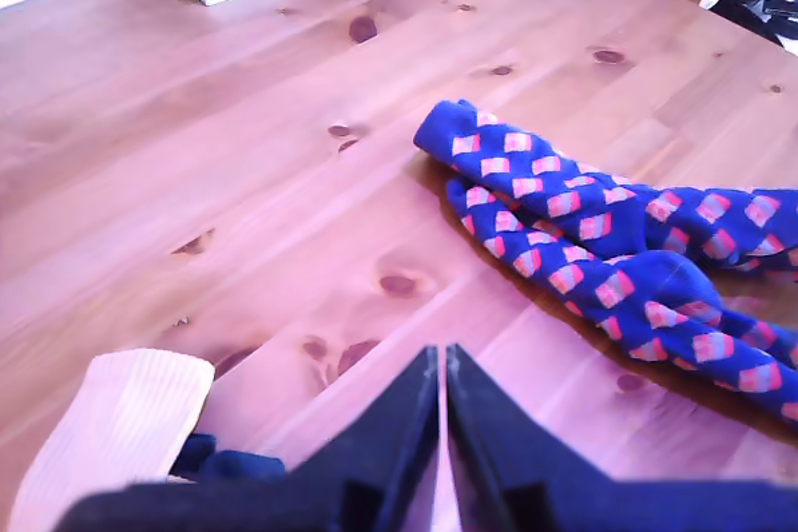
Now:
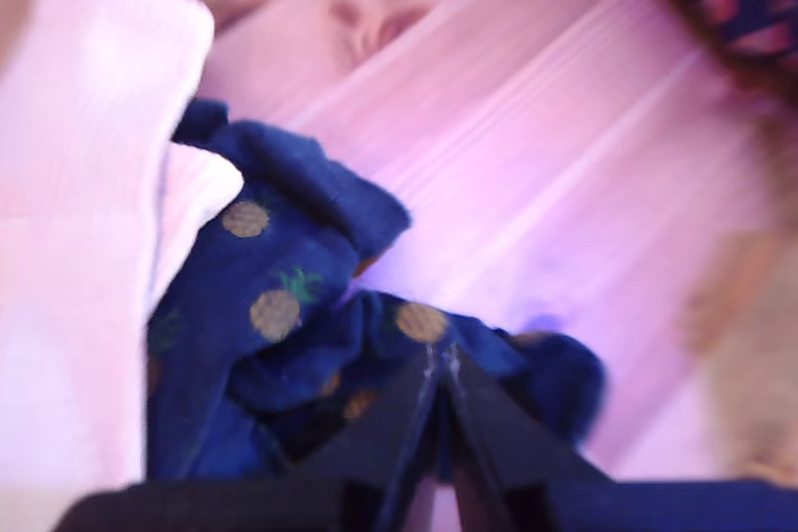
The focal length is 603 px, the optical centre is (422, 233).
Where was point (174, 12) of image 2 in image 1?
[185, 369]
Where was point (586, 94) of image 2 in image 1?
hidden
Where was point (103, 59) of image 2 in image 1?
[130, 409]
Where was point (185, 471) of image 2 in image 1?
out of view
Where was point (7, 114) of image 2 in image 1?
[56, 457]
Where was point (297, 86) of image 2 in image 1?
[274, 410]
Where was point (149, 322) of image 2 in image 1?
out of view
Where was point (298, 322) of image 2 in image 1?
out of view
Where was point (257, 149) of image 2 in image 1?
[233, 473]
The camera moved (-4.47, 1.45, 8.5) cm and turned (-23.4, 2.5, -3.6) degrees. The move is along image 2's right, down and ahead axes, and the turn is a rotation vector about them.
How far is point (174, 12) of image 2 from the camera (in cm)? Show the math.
Same point in image 1: (185, 369)
Lens distortion: small
With the camera's turn undone = (185, 369) rotated by (23.4, -2.5, 3.6) degrees = (154, 103)
Shift in y = 103 − 12 = 91 px
Pixels from centre = 103 − 233 = -130 px
Depth = (focal length × move down − pixels from centre × move ahead) ÷ shift = (603 × 1.45 − (-130) × 8.5) ÷ 91 = (874.35 − (-1105)) ÷ 91 = 1979.35 ÷ 91 = 21.8 cm
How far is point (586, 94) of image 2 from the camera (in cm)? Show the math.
Same point in image 1: hidden, so can't triangulate
Estimated depth ≈ 27.4 cm
